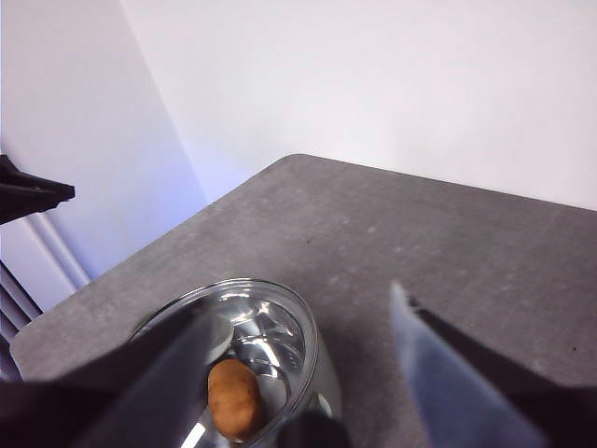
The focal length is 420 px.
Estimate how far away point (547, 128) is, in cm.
66.5
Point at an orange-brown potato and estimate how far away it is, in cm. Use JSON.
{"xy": [233, 400], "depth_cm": 44.0}
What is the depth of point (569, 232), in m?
0.654
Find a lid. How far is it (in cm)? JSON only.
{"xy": [266, 327], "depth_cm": 53.5}
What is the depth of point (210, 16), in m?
1.074
